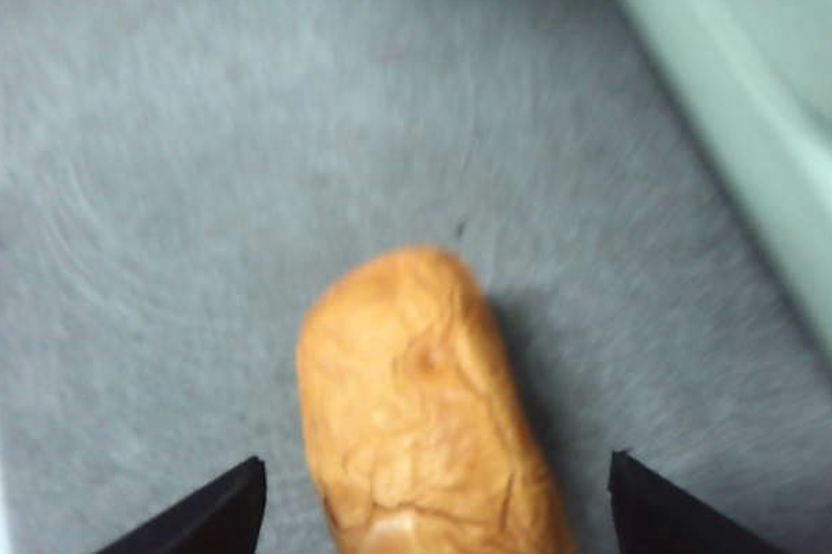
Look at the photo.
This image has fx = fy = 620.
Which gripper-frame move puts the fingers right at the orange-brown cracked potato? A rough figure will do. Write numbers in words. zero millimetres left, zero millimetres down, five millimetres back
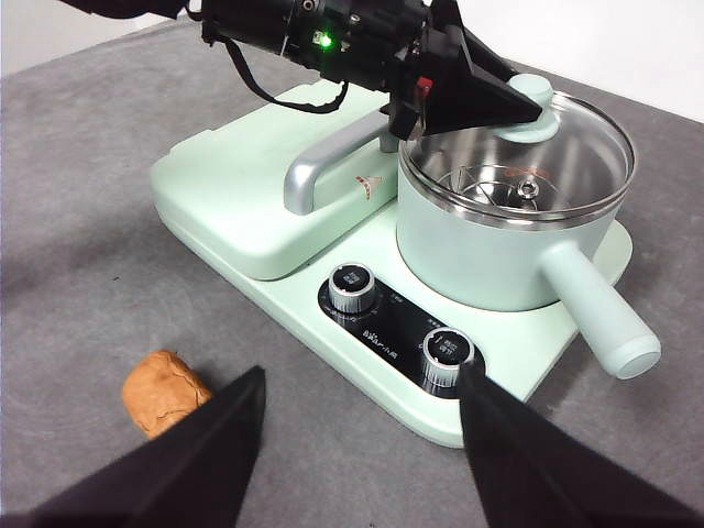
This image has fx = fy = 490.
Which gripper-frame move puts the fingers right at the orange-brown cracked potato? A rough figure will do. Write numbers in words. one hundred thirty millimetres left, one hundred twenty-three millimetres down, one hundred sixty-nine millimetres forward
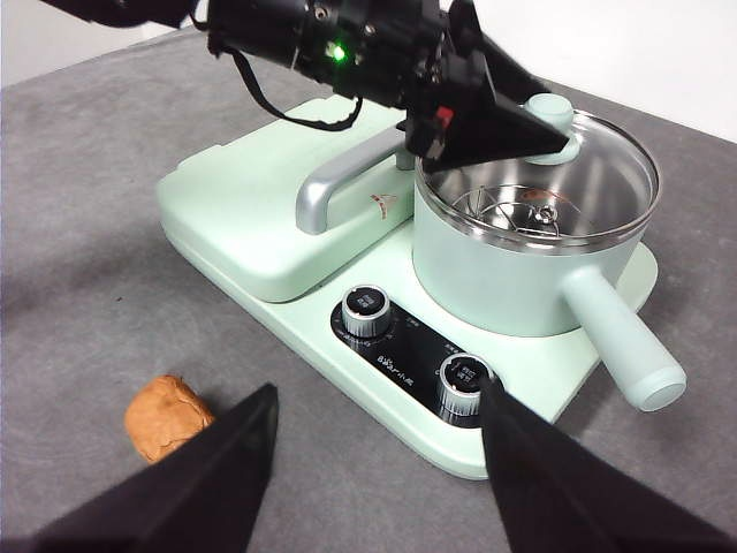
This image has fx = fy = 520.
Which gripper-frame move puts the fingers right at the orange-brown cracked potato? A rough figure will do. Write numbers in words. one hundred thirty-three millimetres left, one hundred twenty-seven millimetres down, one hundred sixty-nine millimetres forward
